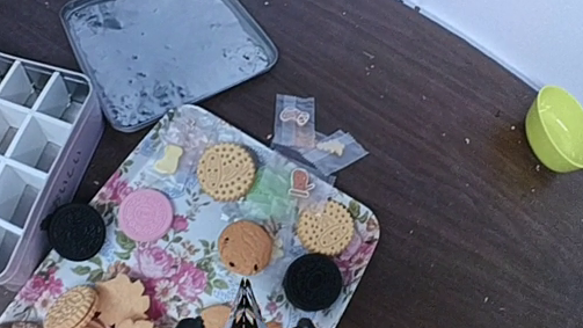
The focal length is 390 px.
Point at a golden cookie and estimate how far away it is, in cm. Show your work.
Location: (246, 247)
Endpoints: (218, 248), (275, 248)
Apparent size = 275 - 218 = 57 px
Actual size ≈ 4.4 cm
Depth = focal length × actual size / apparent size = 390 × 4.4 / 57 = 30.1 cm
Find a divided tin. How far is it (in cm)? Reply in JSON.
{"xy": [37, 249], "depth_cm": 26.2}
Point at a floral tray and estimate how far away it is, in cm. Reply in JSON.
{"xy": [179, 257], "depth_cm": 29.3}
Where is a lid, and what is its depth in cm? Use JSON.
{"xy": [167, 41], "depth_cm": 40.3}
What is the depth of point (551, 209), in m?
0.352
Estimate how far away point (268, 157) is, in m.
0.332
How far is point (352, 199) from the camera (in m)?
0.321
